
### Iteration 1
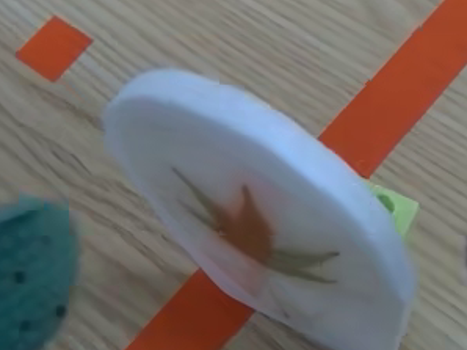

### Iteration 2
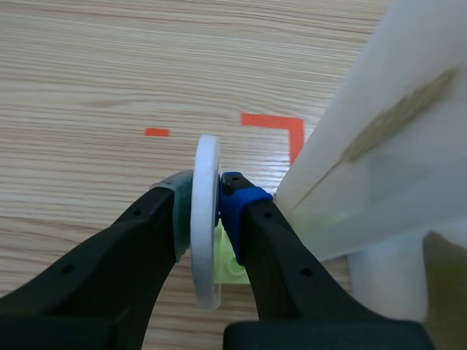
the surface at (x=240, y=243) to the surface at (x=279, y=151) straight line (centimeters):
9.9
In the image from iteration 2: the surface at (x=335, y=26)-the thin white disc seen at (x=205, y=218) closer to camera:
thin white disc seen at (x=205, y=218)
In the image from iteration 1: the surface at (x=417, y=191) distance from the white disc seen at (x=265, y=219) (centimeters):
7.8
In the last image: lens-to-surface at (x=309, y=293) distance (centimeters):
5.8
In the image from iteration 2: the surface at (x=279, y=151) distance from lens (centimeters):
19.0
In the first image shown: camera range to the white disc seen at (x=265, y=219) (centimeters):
10.4
